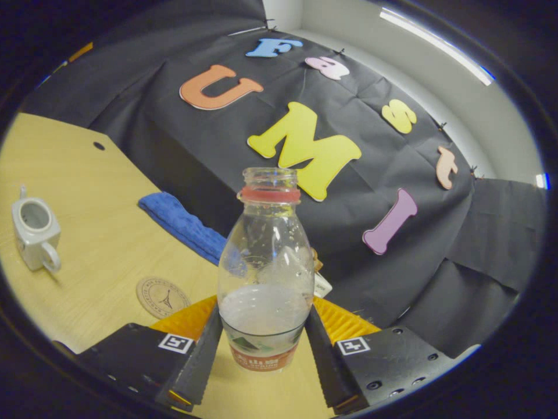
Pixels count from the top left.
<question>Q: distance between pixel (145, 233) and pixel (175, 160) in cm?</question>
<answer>About 40.2 cm</answer>
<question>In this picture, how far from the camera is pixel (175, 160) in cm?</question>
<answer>About 61.1 cm</answer>
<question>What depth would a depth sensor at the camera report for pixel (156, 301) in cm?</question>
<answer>About 20.0 cm</answer>
